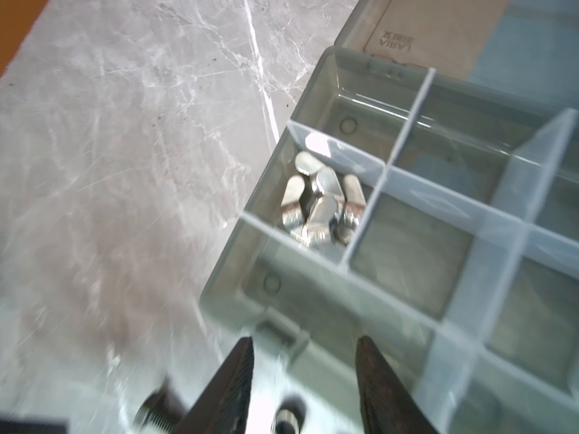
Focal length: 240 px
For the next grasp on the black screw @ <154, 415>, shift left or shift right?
Hmm, left.
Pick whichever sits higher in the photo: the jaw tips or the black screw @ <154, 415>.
The jaw tips are higher in the photo.
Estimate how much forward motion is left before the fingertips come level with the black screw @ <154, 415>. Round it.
4 cm or so.
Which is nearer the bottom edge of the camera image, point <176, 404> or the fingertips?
Point <176, 404> is closer to the bottom edge than the fingertips.
